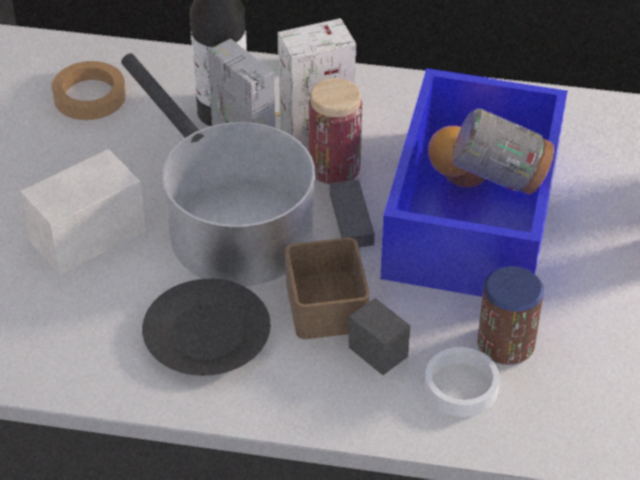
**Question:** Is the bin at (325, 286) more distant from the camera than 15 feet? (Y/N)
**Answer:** N

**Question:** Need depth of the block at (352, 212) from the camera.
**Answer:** 6.8 feet

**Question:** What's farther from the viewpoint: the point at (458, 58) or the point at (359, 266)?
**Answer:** the point at (458, 58)

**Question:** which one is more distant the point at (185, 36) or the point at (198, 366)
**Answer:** the point at (185, 36)

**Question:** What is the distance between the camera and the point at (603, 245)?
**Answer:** 6.7 feet

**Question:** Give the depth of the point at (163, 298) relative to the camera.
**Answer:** 6.4 feet

